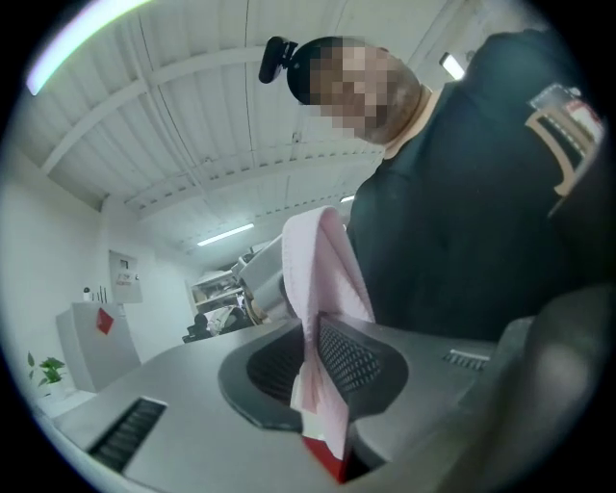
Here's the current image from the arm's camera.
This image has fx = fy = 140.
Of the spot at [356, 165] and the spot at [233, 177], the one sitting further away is the spot at [356, 165].
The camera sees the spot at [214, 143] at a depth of 4.2 feet.
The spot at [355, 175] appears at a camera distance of 10.3 feet.
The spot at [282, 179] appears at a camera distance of 7.9 feet.
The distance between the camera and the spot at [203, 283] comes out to 9.0 feet.
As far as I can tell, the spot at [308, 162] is 7.1 feet from the camera.
